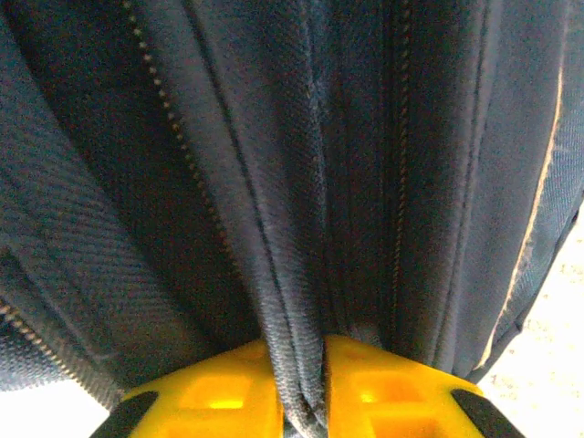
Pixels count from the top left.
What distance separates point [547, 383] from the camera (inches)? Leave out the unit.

22.2

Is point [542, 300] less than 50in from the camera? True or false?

true

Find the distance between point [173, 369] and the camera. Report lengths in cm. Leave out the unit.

7.8

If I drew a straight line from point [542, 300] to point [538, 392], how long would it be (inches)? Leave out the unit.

5.8

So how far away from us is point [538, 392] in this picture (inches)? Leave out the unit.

22.3

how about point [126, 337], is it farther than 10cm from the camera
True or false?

false

